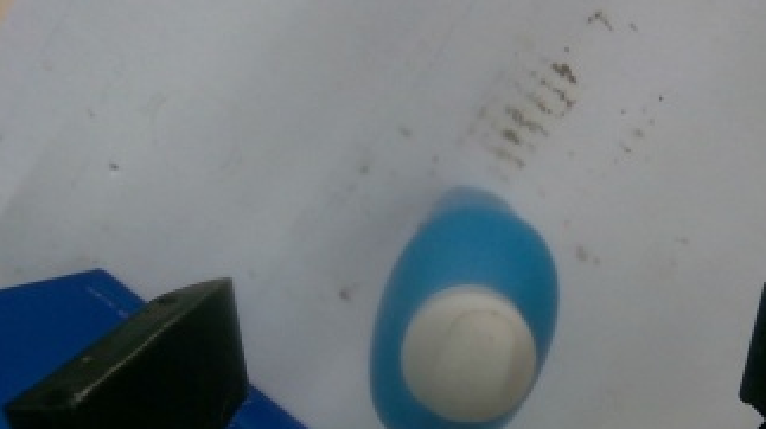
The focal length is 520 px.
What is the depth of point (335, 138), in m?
0.296
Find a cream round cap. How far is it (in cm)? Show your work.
Position in the image: (468, 340)
Opposite edges: (469, 285), (469, 423)
Size in the image = 423 - 285 = 138 px
Physical size ≈ 3.3 cm
Distance from the camera = focal length × physical size / size in the image = 520 × 3.3 / 138 = 12.4 cm
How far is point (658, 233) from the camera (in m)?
0.302
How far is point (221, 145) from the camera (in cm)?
29.8
